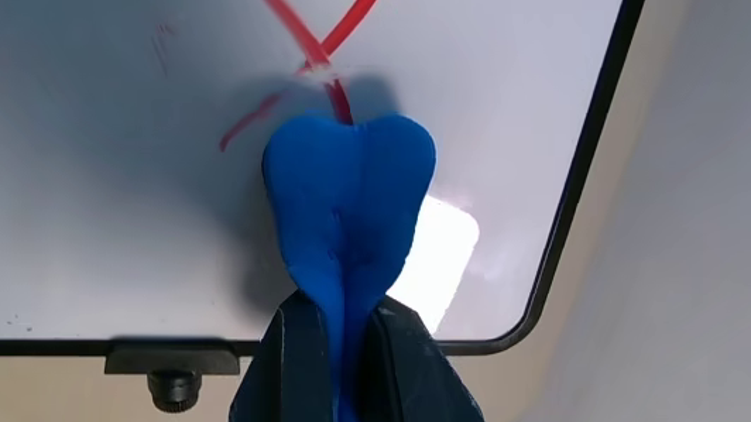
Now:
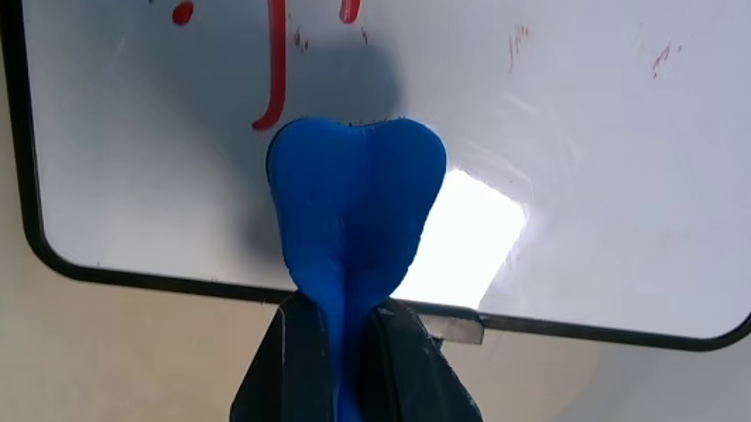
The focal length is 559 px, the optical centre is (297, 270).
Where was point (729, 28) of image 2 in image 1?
[412, 9]
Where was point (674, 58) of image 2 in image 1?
[364, 46]
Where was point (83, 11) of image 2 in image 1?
out of view
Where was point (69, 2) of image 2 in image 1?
out of view
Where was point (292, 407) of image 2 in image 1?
on the gripper
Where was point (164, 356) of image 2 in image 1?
out of view
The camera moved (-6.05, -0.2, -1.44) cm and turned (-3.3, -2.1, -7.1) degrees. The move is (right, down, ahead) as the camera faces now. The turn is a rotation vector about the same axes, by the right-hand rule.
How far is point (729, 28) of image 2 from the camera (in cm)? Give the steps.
Same point in image 1: (412, 9)
Lens distortion: small
Corrected for the turn = (412, 9) rotated by (3.3, 2.1, 7.1) degrees = (472, -16)
Shift in x = 472 - 729 = -257 px
Pixels from centre = 472 - 297 = 175 px
Depth = (focal length * move right - pixels from centre * move ahead) / shift = (559 * (-6.05) - 175 * (-1.44)) / (-257) = (-3381.95 - (-252)) / (-257) = -3129.95 / (-257) = 12.2 cm
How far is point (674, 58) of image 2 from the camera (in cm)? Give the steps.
Same point in image 1: (364, 46)
Lens distortion: small
Corrected for the turn = (364, 46) rotated by (3.3, 2.1, 7.1) degrees = (417, 18)
Shift in x = 417 - 674 = -257 px
Pixels from centre = 417 - 297 = 120 px
Depth = (focal length * move right - pixels from centre * move ahead) / shift = (559 * (-6.05) - 120 * (-1.44)) / (-257) = (-3381.95 - (-172.8)) / (-257) = -3209.15 / (-257) = 12.5 cm
